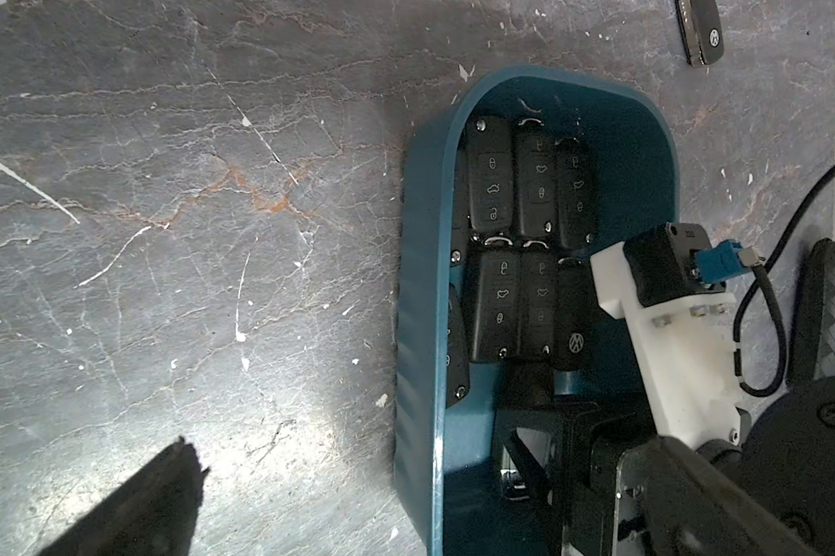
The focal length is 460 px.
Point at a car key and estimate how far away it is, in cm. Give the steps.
Location: (494, 262)
Edges: (489, 362), (491, 239)
Size in pixels = √((491 - 489)² + (362 - 239)²) = 123 px
Actual size ≈ 6.6 cm
Depth = focal length · actual size / size in pixels = 460 · 6.6 / 123 = 24.7 cm
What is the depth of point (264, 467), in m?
0.224
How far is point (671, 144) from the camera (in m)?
0.264
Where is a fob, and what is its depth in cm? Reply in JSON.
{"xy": [535, 153], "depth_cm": 27.7}
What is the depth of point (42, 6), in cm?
17.8
